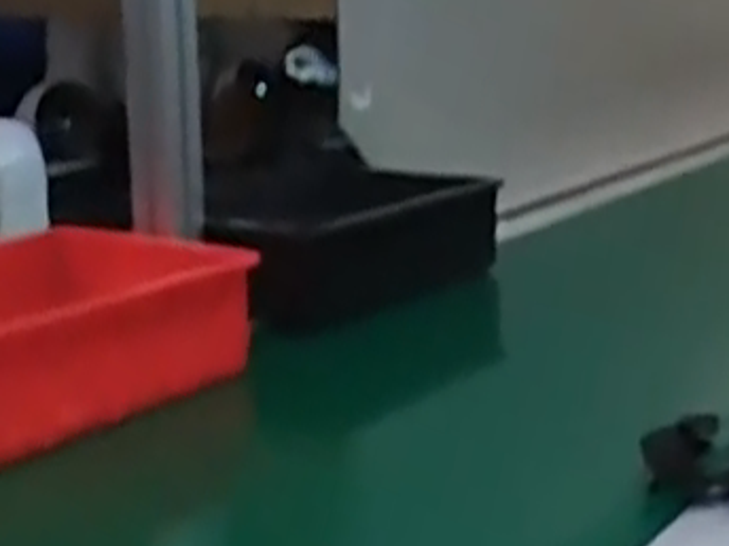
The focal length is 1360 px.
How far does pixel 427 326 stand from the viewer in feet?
3.644

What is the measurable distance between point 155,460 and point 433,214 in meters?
0.345

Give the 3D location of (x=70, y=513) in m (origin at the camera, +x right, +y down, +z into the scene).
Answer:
(-0.193, 0.158, 0.893)

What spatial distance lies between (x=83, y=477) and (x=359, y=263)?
38.6 centimetres

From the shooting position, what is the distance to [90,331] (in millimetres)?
837

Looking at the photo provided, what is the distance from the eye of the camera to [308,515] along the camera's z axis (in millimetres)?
1071

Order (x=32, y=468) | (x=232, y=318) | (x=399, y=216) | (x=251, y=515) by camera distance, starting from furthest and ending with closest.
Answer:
(x=399, y=216)
(x=251, y=515)
(x=232, y=318)
(x=32, y=468)

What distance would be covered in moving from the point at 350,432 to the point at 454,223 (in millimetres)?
211

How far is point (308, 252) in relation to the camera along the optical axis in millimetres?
1192

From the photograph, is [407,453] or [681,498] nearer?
[681,498]

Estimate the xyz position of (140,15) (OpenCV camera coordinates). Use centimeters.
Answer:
(-18.3, -21.0, 110.4)

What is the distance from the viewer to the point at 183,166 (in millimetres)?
1104

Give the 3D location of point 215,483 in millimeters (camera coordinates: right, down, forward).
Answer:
(-110, 155, 1000)

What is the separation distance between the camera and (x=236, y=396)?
38.45 inches

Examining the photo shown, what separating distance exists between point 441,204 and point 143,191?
24.9cm

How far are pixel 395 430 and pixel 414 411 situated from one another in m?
0.023

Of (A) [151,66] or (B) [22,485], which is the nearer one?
(B) [22,485]

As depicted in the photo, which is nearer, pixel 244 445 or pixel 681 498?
pixel 681 498

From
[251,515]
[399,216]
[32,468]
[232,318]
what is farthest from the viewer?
[399,216]

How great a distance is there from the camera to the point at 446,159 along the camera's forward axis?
2.059 metres

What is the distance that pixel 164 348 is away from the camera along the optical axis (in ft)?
2.945

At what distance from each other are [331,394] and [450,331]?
0.144m

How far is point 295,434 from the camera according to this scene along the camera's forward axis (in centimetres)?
103.6
